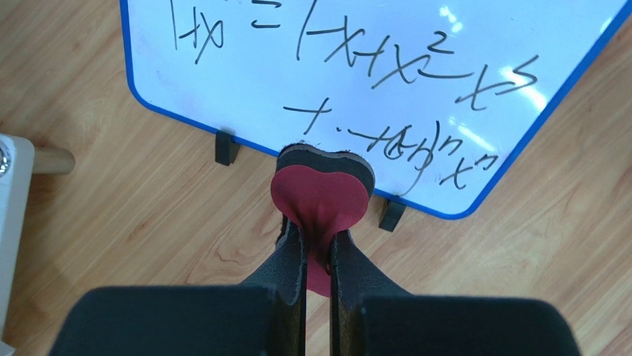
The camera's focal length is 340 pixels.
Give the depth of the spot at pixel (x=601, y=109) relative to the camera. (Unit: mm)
Along the camera's viewing axis, the spot at pixel (x=601, y=109) is 289mm out.
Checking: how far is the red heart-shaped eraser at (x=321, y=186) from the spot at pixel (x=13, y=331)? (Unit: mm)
The distance from the red heart-shaped eraser at (x=321, y=186) to the spot at pixel (x=13, y=331) is 384mm.
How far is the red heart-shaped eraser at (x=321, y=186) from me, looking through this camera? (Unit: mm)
The red heart-shaped eraser at (x=321, y=186) appears at a camera distance of 118mm.
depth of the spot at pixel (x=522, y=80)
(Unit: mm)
From where the picture was taken, the spot at pixel (x=522, y=80) is about 204mm away.
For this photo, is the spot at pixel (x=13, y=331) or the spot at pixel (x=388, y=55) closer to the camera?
Of the spot at pixel (x=13, y=331) and the spot at pixel (x=388, y=55), the lower depth value goes to the spot at pixel (x=388, y=55).
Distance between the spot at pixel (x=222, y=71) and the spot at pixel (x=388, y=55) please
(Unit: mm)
The spot at pixel (x=222, y=71) and the spot at pixel (x=388, y=55) are 121mm apart.
